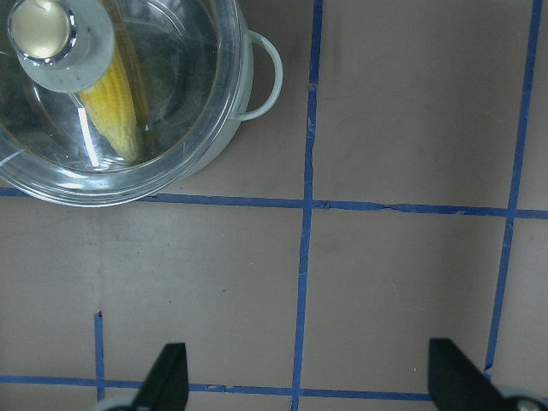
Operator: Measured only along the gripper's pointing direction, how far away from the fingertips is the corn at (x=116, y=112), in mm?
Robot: 204 mm
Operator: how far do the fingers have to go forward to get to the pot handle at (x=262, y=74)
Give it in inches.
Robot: 11.6 in
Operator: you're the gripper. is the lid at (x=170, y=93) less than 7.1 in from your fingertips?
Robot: nope
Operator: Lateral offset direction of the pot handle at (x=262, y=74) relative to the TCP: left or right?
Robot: left
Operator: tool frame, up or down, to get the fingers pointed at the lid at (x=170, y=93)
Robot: up
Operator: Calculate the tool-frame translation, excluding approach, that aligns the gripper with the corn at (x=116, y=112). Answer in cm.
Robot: left by 15.3 cm / up by 11.8 cm
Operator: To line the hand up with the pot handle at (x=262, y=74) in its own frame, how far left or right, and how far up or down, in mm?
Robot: left by 27 mm / up by 170 mm
